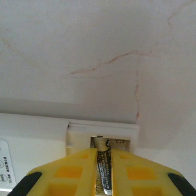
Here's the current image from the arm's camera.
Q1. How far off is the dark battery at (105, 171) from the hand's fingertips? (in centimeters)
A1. 0.9 cm

